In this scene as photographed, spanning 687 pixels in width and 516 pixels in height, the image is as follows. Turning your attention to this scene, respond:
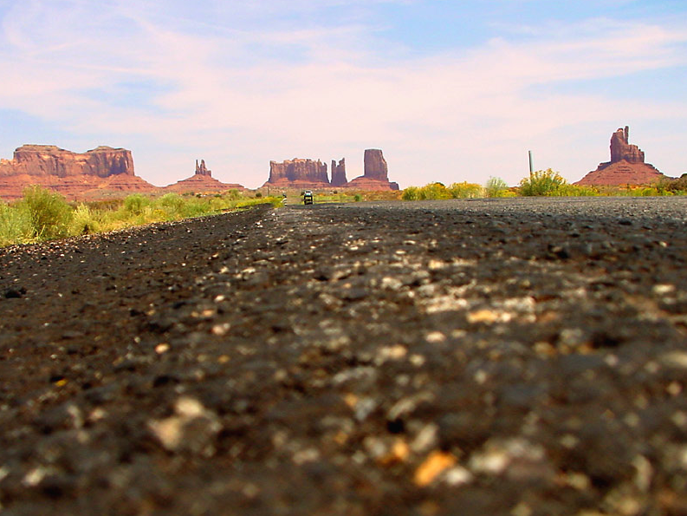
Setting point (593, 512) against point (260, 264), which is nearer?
point (593, 512)

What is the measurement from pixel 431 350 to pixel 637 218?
5.23 meters

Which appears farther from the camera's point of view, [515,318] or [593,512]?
[515,318]

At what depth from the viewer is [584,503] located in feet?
3.18

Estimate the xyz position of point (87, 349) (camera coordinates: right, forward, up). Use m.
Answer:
(-1.37, 2.97, -0.49)

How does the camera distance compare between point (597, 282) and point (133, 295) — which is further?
point (133, 295)

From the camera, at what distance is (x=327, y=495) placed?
1059 mm

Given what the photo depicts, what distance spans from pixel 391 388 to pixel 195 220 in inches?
815

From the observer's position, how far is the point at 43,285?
5.99 metres

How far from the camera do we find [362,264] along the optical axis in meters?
3.24

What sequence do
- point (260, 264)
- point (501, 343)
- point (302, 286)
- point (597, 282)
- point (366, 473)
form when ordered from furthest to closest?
1. point (260, 264)
2. point (302, 286)
3. point (597, 282)
4. point (501, 343)
5. point (366, 473)

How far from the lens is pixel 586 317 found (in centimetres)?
178

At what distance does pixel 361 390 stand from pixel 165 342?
1.19 meters

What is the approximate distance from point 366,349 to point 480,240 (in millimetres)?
2450

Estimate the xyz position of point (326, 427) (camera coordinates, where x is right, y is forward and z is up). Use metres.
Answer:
(-0.04, 1.29, -0.39)

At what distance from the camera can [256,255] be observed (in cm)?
441

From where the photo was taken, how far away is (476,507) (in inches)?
38.6

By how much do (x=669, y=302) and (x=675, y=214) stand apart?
18.2 feet

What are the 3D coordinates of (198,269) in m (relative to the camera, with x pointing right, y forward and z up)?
(-1.29, 4.99, -0.10)

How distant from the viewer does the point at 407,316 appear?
2.07m

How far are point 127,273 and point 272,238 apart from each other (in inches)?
67.2

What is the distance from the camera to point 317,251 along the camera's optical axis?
4160mm

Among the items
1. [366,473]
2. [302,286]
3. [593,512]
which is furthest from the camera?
[302,286]
